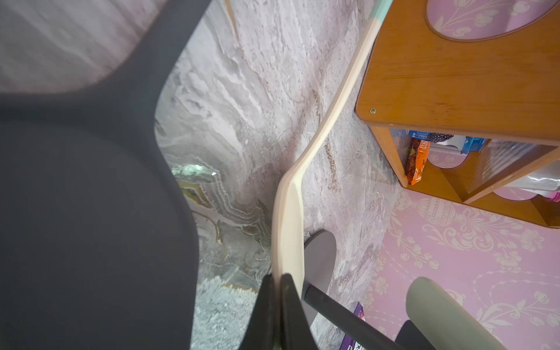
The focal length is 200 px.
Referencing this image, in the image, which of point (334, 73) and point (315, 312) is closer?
point (334, 73)

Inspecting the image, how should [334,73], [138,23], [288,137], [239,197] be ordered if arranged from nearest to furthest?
[138,23]
[239,197]
[288,137]
[334,73]

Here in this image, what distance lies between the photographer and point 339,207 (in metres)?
0.258

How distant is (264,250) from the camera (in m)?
0.151

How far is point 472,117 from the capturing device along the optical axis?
0.523 feet

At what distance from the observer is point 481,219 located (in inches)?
22.14

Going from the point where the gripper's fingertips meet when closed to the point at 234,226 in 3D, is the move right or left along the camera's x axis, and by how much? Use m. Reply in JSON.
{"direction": "left", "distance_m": 0.027}

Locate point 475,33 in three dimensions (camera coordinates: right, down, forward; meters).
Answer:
(0.300, -0.197, 0.297)

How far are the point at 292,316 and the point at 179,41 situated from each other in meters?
0.103

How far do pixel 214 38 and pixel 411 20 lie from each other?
0.724 feet

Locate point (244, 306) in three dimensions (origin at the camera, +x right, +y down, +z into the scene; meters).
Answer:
(-0.025, 0.095, 0.148)

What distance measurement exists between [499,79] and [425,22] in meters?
0.086

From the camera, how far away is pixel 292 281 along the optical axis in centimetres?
8.6

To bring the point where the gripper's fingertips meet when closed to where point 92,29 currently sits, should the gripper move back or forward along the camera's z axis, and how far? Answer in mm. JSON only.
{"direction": "back", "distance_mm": 36}

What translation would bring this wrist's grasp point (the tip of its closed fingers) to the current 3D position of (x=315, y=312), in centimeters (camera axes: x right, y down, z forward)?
(4.9, 12.3, 16.3)

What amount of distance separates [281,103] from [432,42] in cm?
17.3

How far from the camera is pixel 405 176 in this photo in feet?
1.613

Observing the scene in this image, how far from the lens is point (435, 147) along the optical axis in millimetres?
557

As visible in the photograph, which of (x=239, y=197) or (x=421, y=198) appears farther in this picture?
(x=421, y=198)

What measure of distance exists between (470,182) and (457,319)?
51.0 centimetres

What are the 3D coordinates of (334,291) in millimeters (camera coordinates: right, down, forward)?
(95, 189, 332)

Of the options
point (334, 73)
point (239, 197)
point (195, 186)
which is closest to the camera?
point (195, 186)

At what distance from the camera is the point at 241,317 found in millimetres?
149

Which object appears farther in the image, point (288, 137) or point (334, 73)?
point (334, 73)

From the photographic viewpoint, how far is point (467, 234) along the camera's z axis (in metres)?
0.572

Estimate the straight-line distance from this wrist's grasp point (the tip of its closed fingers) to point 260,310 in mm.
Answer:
26

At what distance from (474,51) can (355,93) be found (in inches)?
3.80
